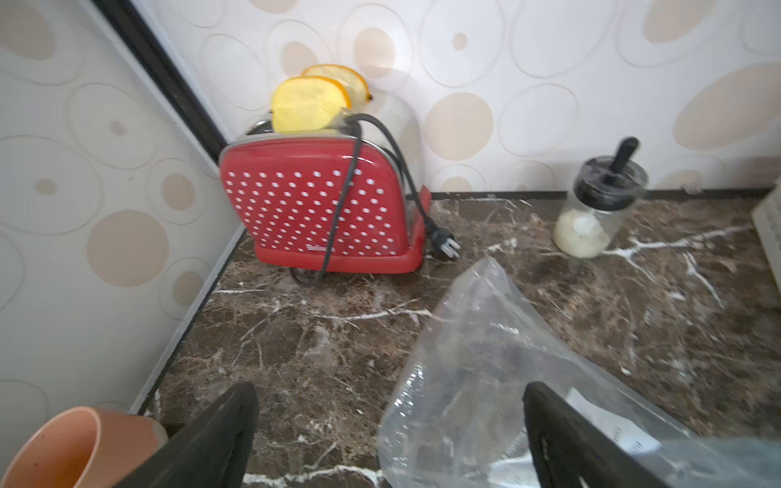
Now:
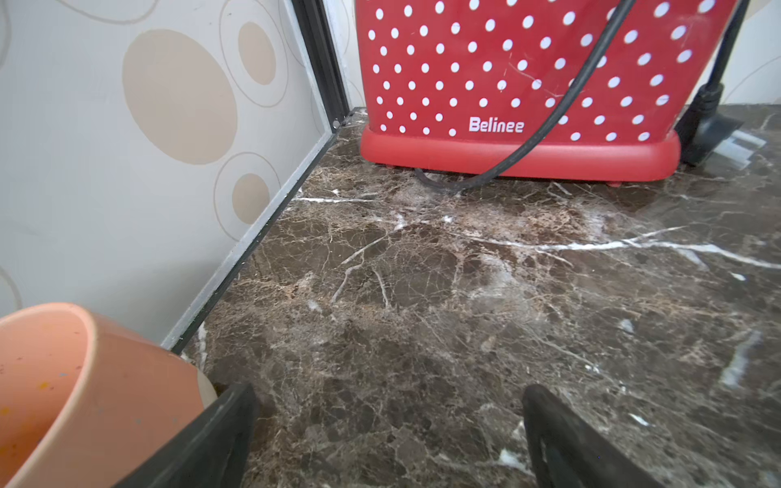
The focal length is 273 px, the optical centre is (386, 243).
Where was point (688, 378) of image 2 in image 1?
[386, 388]
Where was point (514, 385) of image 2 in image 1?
[313, 403]
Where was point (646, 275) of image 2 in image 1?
[390, 332]
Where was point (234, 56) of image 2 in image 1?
[160, 203]
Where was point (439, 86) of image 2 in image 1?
[283, 230]
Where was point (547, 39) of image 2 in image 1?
[323, 217]
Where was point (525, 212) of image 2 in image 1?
[346, 294]
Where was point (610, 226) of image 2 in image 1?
[385, 301]
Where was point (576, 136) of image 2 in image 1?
[361, 253]
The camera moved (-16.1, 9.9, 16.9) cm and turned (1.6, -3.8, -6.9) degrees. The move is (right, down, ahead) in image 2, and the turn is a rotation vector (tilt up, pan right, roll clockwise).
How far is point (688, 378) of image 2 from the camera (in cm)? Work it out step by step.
Match in image 1: (386, 388)
Lens distortion: small, but non-square pixels can throw off triangulation
Depth by eye ≈ 14.6 cm
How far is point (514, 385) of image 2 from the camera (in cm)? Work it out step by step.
Match in image 1: (313, 403)
Lens distortion: small, but non-square pixels can throw off triangulation
Depth by eye ≈ 15.7 cm
